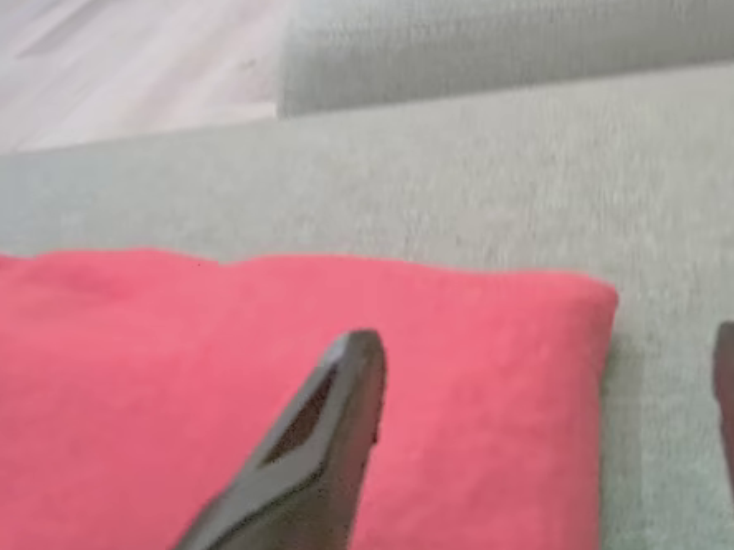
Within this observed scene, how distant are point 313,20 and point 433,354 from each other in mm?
441

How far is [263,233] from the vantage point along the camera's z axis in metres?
0.266

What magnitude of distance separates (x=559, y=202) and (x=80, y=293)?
0.418 feet

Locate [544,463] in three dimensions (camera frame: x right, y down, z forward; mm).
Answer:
(31, 33, 138)

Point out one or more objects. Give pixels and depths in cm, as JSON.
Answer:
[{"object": "red cloth", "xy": [57, 455], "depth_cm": 15.2}]

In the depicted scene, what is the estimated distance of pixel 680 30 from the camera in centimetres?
45.1

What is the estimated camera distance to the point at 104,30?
1780 mm

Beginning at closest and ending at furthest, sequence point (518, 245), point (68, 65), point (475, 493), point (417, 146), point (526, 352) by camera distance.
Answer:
1. point (475, 493)
2. point (526, 352)
3. point (518, 245)
4. point (417, 146)
5. point (68, 65)

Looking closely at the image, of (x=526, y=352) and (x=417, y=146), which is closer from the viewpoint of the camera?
(x=526, y=352)

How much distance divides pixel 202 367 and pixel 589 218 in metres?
0.117

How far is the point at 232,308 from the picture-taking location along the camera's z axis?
0.177m

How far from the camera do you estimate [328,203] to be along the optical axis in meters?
0.272

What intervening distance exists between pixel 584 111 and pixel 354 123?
92 millimetres

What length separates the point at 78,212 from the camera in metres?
0.320

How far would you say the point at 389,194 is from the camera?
267 mm

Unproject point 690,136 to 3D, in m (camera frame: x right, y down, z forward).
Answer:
(0.104, -0.045, 0.250)

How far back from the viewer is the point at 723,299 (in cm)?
18.2

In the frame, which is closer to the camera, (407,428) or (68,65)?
(407,428)
